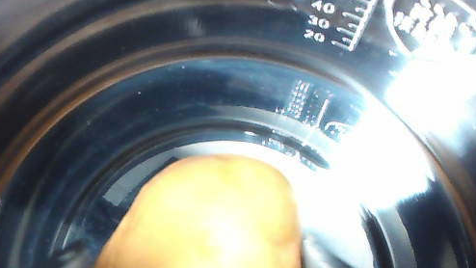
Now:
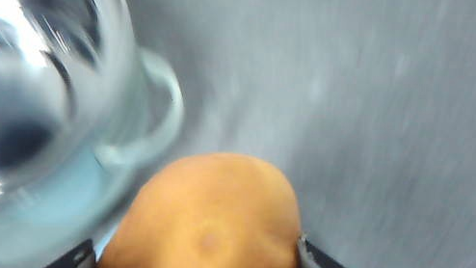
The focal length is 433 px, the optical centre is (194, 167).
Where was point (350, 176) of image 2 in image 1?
out of view
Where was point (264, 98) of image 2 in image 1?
out of view
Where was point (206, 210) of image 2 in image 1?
moved
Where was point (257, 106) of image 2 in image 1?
out of view
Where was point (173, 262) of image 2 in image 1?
moved
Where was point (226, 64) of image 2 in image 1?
out of view
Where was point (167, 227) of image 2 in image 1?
moved
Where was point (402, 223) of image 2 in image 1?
out of view
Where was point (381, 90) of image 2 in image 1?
out of view
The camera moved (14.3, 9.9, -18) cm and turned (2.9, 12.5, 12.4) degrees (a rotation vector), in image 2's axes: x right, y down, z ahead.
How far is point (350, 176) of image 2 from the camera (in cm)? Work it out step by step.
In image 1: out of view, so can't triangulate
Depth ≈ 38.0 cm
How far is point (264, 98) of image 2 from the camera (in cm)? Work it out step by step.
In image 1: out of view, so can't triangulate
Depth ≈ 40.0 cm
